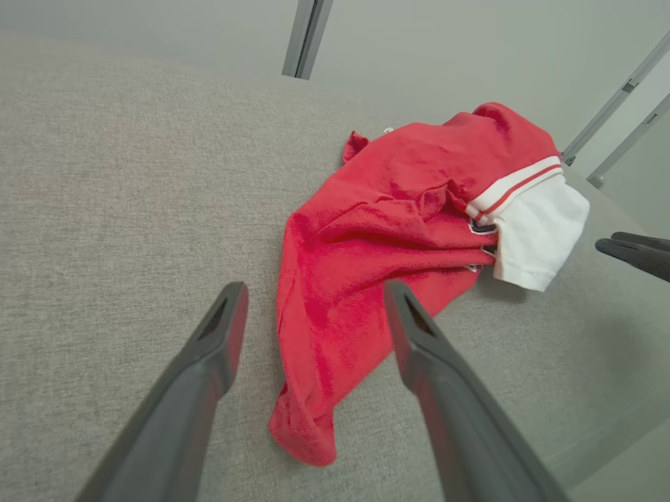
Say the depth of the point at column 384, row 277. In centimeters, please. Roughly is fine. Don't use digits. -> twenty centimetres
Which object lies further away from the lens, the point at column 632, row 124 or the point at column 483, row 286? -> the point at column 632, row 124
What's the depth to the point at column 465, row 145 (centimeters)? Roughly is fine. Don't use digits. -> twenty-eight centimetres
